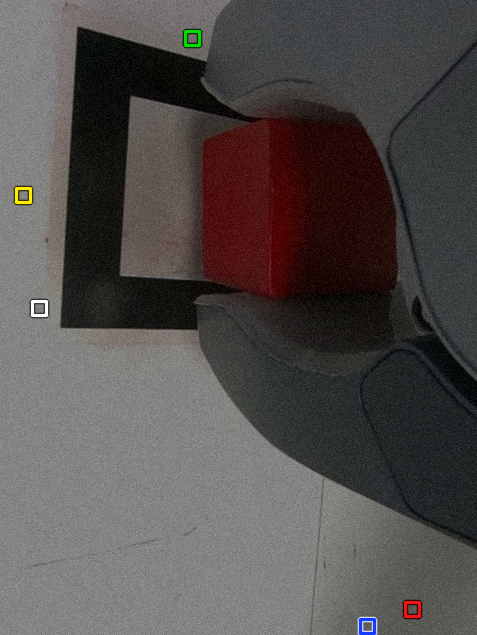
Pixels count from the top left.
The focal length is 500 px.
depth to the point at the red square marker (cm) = 25.0
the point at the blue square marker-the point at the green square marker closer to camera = point at the green square marker
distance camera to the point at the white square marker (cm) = 16.0
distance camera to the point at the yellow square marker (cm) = 15.4
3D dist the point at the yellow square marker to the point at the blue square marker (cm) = 23.9
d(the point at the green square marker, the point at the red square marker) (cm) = 27.7
